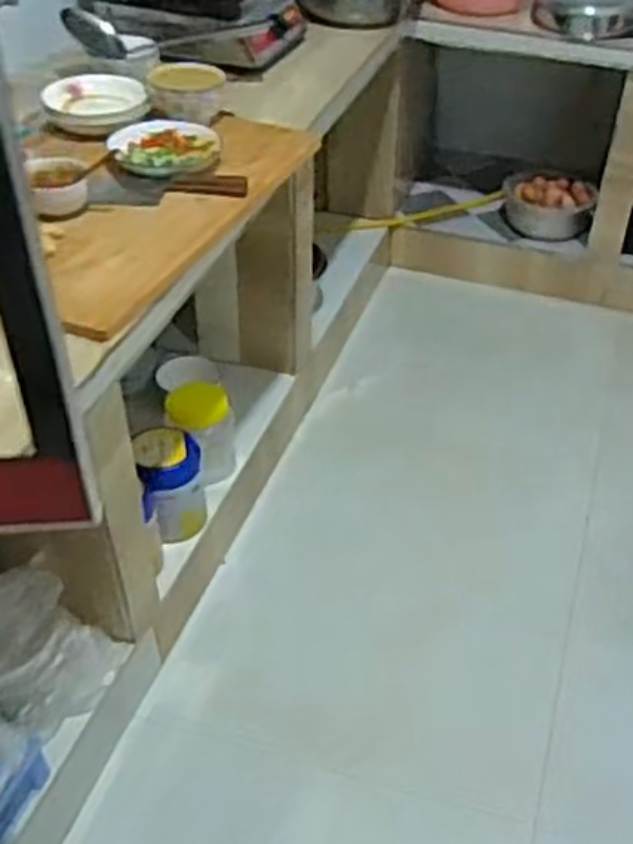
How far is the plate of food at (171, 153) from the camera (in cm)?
144.9
